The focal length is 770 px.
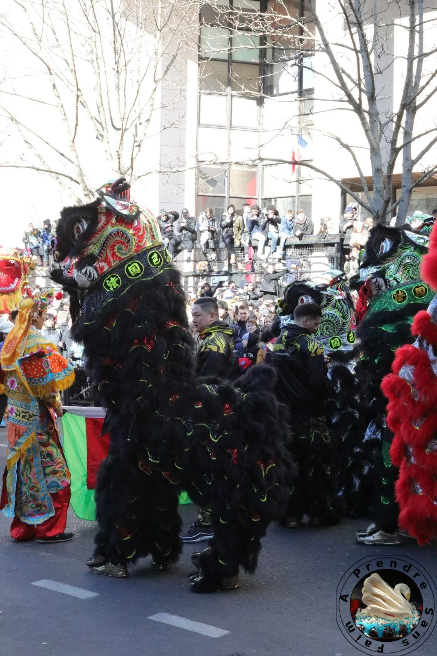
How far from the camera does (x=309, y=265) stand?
695 inches

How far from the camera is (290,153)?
87.6ft

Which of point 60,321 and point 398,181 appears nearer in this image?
point 60,321

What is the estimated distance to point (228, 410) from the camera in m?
4.68

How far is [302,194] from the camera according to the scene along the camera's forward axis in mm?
27562

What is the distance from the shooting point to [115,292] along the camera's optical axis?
4816 mm

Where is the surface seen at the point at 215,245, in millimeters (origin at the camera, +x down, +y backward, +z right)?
(-2299, -21656, -97)

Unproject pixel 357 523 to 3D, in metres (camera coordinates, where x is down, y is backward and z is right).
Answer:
(1.69, -6.70, 1.20)

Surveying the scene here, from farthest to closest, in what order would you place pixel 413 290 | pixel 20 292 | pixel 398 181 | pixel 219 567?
pixel 398 181
pixel 20 292
pixel 413 290
pixel 219 567

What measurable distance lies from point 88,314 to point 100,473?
3.36 feet

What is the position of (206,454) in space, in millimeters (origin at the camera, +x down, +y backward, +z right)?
(751, -4598, -72)

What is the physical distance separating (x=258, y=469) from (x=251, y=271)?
595 inches

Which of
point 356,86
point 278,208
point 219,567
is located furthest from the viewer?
point 278,208

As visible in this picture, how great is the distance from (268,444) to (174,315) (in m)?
1.01

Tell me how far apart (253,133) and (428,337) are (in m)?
27.1

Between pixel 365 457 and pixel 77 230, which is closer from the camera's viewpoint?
pixel 77 230

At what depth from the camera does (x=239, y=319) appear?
11938 millimetres

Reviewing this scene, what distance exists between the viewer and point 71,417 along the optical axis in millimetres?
6613

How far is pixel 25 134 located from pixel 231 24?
8.72 metres

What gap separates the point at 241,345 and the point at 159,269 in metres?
5.76

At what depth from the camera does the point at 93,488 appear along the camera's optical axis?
6.37 meters

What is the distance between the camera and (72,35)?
17.5m

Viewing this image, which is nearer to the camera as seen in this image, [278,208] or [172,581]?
[172,581]
